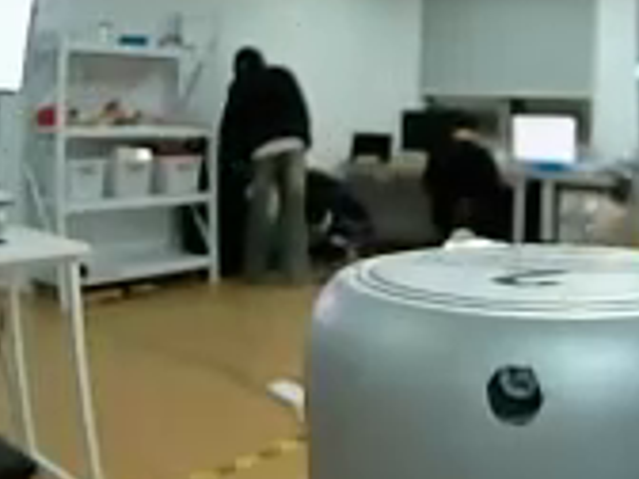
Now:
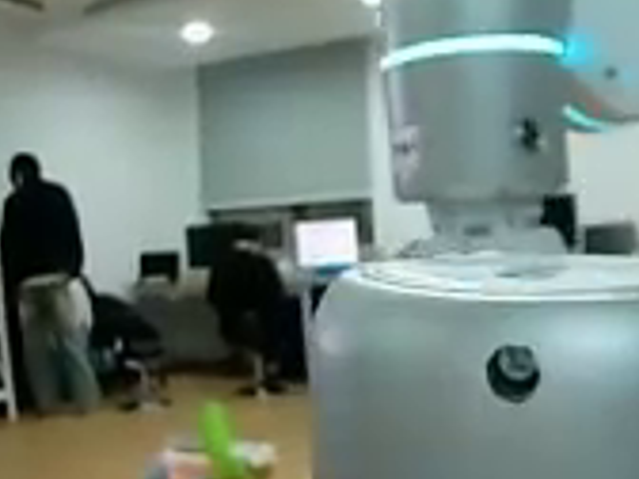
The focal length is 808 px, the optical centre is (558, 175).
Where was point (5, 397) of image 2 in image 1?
[208, 263]
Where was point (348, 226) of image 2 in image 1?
[566, 123]
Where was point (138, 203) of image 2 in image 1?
[356, 84]
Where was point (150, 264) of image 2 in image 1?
[362, 144]
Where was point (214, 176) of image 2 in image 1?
[434, 63]
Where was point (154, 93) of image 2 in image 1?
out of view
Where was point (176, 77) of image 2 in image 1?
out of view
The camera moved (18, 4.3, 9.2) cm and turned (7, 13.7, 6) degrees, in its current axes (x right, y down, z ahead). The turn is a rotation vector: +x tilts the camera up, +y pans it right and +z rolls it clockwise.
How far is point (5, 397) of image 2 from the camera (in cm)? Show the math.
Same point in image 1: (208, 263)
Lens distortion: too large to triangulate
Depth ≈ 392.8 cm
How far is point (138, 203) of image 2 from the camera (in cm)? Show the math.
Same point in image 1: (356, 84)
Lens distortion: too large to triangulate
Depth ≈ 547.7 cm
